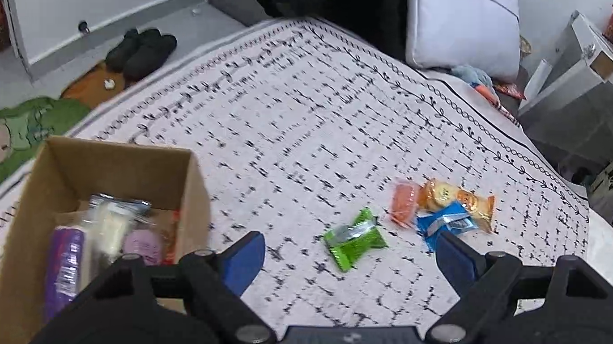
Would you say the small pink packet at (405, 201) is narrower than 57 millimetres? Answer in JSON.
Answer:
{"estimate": true}
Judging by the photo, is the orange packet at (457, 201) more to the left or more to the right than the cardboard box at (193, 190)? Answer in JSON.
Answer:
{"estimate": "right"}
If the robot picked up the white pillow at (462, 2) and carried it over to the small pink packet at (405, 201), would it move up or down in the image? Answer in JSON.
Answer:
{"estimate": "down"}
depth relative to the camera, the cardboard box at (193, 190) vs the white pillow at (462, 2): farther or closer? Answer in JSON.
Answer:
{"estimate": "closer"}
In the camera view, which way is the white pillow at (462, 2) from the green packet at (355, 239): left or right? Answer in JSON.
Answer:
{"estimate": "right"}
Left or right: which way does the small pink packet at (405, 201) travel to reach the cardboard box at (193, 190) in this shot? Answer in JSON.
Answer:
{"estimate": "left"}
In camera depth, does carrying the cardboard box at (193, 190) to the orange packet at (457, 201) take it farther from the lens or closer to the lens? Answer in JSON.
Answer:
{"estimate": "farther"}
